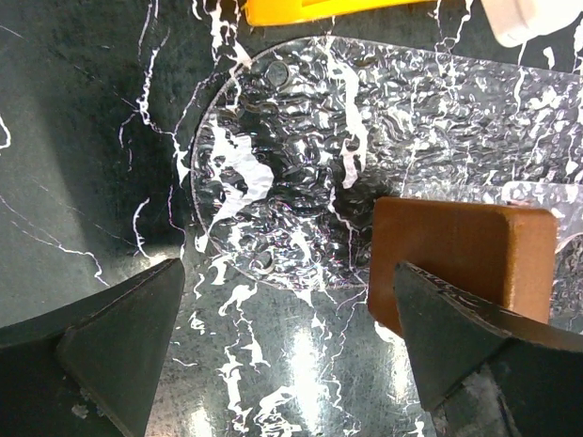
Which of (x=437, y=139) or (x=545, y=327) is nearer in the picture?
(x=545, y=327)

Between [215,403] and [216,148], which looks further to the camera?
[215,403]

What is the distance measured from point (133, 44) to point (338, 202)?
10.7 centimetres

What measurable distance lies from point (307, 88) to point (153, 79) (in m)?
0.061

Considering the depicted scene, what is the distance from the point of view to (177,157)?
0.488 ft

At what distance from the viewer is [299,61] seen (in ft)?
0.487

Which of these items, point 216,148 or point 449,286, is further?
point 216,148

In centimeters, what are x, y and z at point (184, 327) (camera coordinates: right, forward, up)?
(-5.2, 17.9, -5.3)

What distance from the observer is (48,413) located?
2.68 inches

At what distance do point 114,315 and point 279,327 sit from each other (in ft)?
0.380

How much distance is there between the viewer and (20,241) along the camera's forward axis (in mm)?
143

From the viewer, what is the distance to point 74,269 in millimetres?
153

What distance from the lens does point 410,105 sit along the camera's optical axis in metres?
0.170

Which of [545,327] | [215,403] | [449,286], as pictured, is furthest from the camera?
[215,403]

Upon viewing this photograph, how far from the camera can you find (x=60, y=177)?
139 mm

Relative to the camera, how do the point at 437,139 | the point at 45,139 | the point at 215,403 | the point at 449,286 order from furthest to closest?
the point at 215,403
the point at 437,139
the point at 45,139
the point at 449,286

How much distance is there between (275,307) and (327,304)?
0.029 m

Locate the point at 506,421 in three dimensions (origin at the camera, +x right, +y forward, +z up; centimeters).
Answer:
(4.3, 7.2, -4.1)

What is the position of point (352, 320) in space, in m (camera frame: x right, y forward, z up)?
(0.035, 0.209, -0.059)

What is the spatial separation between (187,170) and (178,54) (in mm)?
44

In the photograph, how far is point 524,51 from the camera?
177 millimetres

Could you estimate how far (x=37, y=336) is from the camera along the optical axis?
0.225 ft

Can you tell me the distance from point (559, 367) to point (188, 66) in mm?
140
